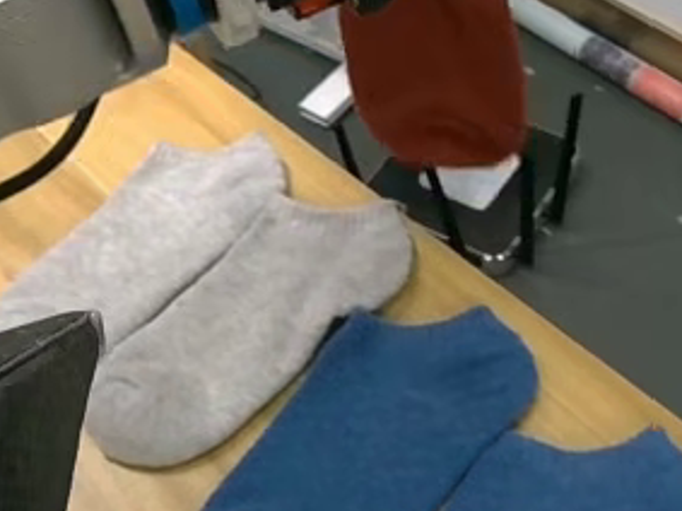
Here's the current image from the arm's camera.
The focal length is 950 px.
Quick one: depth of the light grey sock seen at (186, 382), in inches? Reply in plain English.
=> The light grey sock seen at (186, 382) is at a depth of 16.5 inches.
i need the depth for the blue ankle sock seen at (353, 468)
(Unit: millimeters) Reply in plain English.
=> The blue ankle sock seen at (353, 468) has a depth from the camera of 381 millimeters.
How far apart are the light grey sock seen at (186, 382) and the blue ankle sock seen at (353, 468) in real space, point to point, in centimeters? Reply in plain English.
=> Straight-line distance, the light grey sock seen at (186, 382) to the blue ankle sock seen at (353, 468): 8.7 centimeters.
